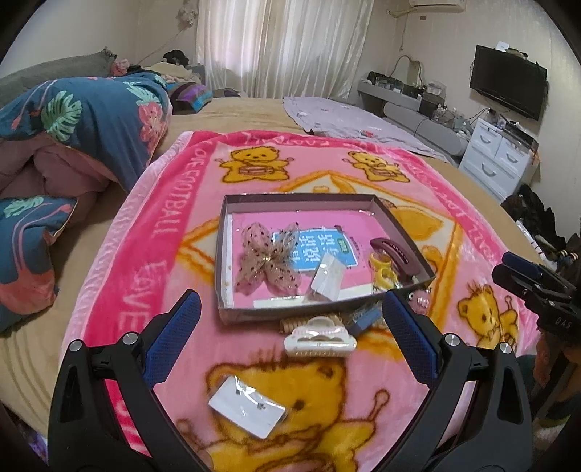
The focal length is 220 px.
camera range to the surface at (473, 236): 442mm
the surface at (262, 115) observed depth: 1020mm
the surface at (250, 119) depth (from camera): 960mm
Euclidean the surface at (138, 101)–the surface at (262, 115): 741mm
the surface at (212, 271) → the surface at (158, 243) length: 119mm
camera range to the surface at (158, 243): 330mm
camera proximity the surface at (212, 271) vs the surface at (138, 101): the surface at (212, 271)
